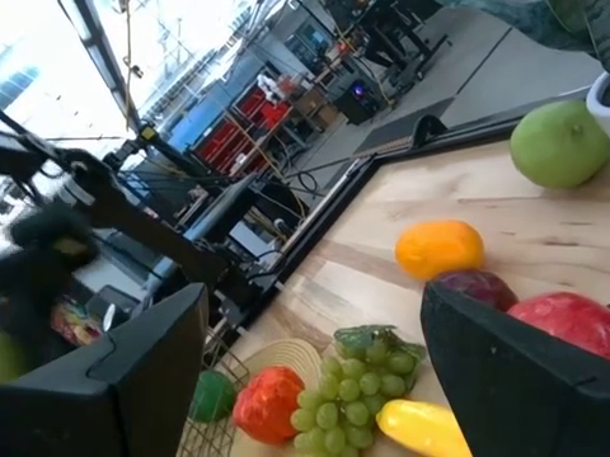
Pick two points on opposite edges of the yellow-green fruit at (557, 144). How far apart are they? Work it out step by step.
True size ≈ 7.2 cm
Endpoints: (533, 110), (583, 182)
Size in pixels = √((583 - 533)² + (182 - 110)²) = 88 px
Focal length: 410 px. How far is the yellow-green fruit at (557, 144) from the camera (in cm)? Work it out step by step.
Depth = focal length · true size / size in pixels = 410 · 7.2 / 88 = 33.5 cm
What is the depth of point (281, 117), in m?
5.04
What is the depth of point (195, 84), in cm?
478.2
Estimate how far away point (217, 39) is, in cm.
476.3
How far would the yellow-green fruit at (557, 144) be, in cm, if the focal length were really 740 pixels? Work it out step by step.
Depth = focal length · true size / size in pixels = 740 · 7.2 / 88 = 60.5 cm
